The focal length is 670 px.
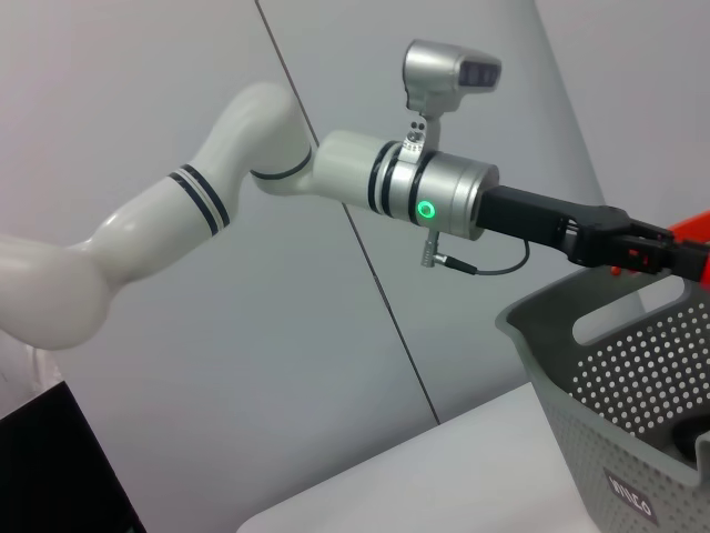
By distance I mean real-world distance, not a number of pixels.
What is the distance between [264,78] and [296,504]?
512 millimetres

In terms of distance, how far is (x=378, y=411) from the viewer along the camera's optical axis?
874 mm

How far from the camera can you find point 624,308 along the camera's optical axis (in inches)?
36.01

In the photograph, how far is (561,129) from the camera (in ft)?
2.740

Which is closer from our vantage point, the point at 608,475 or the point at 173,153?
the point at 608,475

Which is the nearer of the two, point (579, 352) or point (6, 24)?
point (579, 352)

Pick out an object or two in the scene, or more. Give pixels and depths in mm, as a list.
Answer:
- bin (643, 378): 605 mm

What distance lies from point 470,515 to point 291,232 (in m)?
0.380

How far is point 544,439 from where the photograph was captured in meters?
0.724

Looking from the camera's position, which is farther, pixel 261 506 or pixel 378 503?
pixel 261 506

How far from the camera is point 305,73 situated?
0.786 m

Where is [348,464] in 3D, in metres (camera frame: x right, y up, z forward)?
(-0.016, -0.253, 0.881)

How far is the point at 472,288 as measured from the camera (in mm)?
861

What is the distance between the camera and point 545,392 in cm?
48.1

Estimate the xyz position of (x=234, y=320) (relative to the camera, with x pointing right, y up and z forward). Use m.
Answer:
(-0.157, -0.061, 0.831)

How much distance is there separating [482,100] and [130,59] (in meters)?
0.410

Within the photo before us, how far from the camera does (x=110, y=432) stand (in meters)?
0.840

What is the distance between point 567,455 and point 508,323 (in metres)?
0.110
